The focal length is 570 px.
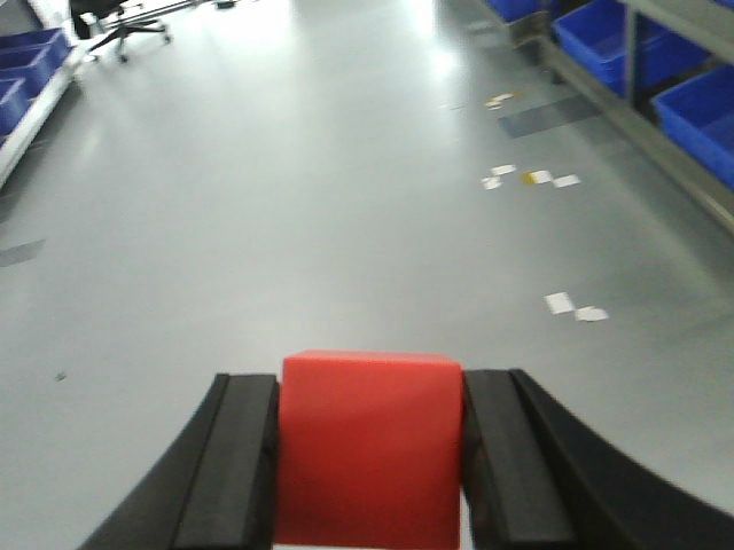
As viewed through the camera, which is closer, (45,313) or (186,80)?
(45,313)

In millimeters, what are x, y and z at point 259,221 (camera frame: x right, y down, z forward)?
(-384, -124, 2024)

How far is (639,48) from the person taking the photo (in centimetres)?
161.5

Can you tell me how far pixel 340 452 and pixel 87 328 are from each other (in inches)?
74.72

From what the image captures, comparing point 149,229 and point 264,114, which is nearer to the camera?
point 149,229

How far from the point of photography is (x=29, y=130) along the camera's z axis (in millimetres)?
2726

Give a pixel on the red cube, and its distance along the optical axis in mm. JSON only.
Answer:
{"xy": [369, 442], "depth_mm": 110}

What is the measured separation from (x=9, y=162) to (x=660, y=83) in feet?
8.443

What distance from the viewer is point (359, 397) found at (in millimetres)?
110

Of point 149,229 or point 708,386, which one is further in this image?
point 149,229

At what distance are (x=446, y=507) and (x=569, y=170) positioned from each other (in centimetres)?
183.9

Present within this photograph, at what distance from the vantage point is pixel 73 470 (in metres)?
1.382

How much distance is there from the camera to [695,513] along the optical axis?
0.073m

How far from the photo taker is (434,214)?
5.956 ft

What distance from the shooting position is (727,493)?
1.002 m

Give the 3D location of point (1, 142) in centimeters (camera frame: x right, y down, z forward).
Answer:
(-161.0, -50.2, 251.5)

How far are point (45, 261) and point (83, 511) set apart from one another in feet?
3.847

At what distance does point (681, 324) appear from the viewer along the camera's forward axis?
1281 mm
